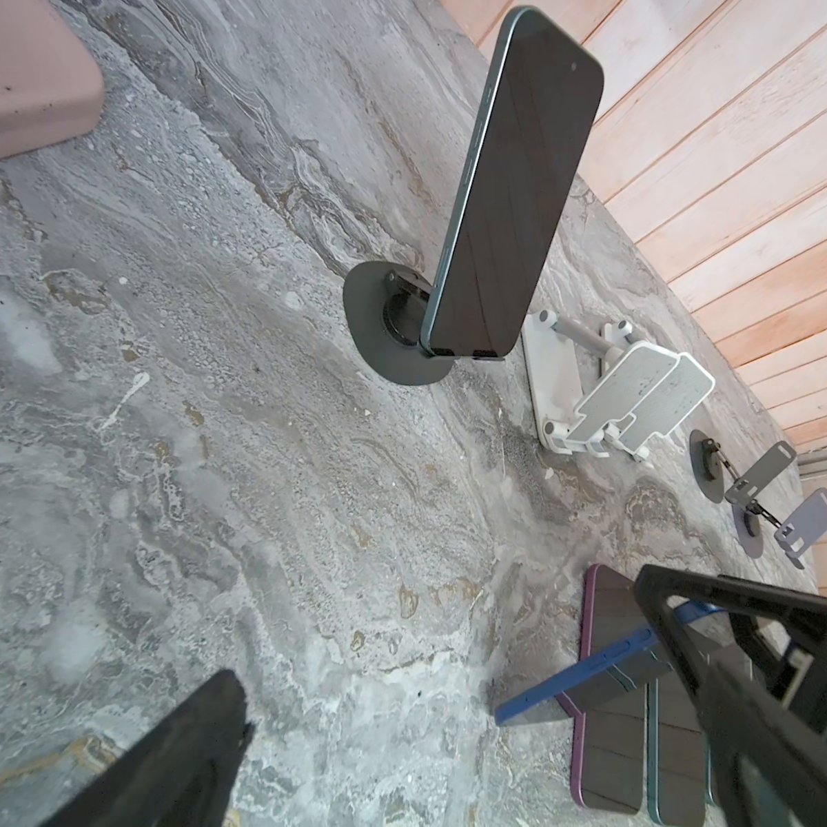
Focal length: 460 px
Would the white stand at column 620, row 403 be in the half of this photo touching the neighbouring image if the neighbour went on the right?
Yes.
For someone facing the lens head-on, which arm, left or right, would have to reach across their body to touch the white stand at column 620, row 403?
Right.
If this photo were rotated 180 degrees, would the phone at column 547, row 78 end up right of centre?
No.
